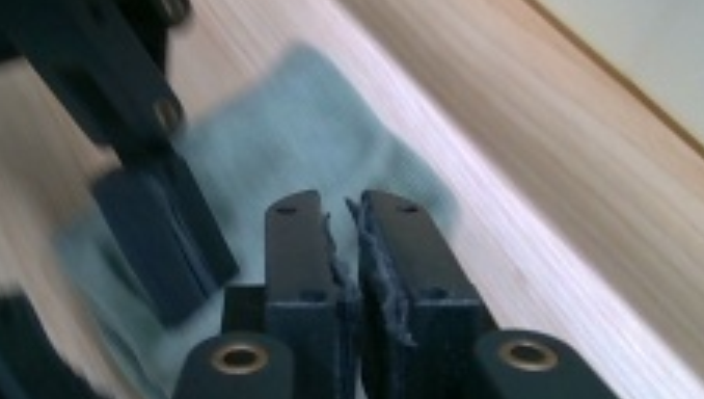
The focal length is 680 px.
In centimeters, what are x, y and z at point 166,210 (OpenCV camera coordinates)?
(-3.4, 0.2, 12.2)

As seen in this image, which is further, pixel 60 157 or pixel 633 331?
pixel 60 157

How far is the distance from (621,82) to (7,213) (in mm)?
170

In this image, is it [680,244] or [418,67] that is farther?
[418,67]

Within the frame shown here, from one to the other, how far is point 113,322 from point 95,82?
6.3 cm

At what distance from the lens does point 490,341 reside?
2.53 inches

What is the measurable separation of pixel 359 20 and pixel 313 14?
14mm

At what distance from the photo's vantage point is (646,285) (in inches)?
6.58

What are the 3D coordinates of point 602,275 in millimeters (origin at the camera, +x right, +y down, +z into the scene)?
(59, 18, 168)

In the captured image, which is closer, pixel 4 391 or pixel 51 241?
pixel 4 391

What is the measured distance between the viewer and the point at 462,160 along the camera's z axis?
0.182 meters

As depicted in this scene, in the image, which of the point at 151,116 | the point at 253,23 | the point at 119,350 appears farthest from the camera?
the point at 253,23

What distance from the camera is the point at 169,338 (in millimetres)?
151

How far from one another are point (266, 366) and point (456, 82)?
145mm

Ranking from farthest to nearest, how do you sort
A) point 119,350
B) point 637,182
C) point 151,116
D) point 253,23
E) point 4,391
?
point 253,23 → point 637,182 → point 119,350 → point 151,116 → point 4,391

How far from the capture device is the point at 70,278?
16.7 cm

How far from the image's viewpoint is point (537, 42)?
198 mm

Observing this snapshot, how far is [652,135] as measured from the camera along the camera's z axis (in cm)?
18.5

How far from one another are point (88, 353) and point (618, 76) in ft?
0.512

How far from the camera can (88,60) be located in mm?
119

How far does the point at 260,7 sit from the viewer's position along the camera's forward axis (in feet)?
0.673

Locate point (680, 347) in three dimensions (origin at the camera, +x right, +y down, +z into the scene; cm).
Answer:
(7.4, 3.4, 16.1)

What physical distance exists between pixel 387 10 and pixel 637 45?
6.9cm
